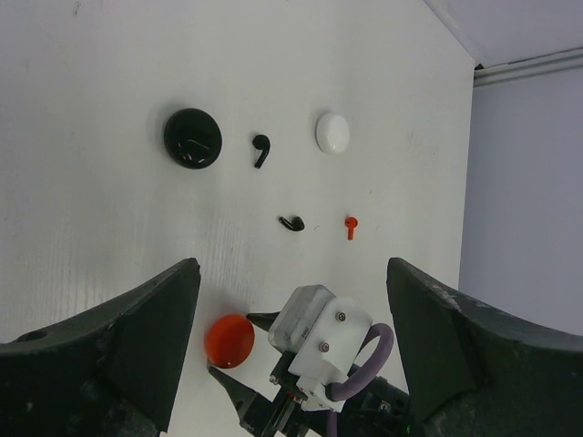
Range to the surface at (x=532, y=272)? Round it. 75 centimetres
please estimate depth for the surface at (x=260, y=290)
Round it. 37 centimetres
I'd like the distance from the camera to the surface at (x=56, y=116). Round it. 23 centimetres
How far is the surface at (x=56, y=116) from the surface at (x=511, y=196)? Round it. 85 centimetres
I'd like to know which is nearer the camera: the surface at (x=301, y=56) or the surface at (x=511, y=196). The surface at (x=301, y=56)
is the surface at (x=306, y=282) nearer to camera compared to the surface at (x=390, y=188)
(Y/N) Y
